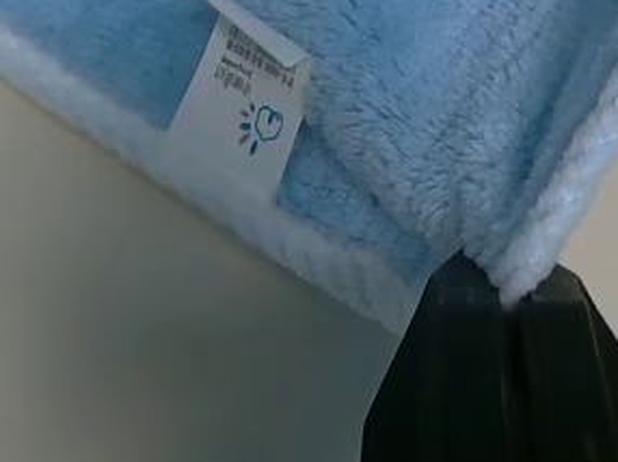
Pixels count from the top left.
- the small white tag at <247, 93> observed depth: 0.14 meters
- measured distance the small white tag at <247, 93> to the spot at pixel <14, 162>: 0.06 meters
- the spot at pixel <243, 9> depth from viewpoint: 0.14 meters
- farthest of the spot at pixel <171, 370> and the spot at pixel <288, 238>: the spot at pixel <171, 370>
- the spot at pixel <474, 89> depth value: 0.13 meters
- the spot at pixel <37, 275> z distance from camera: 0.17 meters
